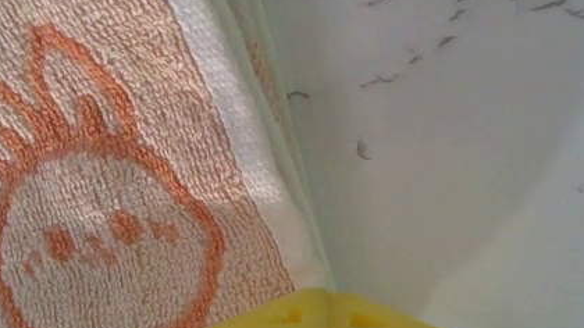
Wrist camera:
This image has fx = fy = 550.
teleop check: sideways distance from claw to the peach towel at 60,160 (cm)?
left 4.9

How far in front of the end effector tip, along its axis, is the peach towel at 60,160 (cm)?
1.6

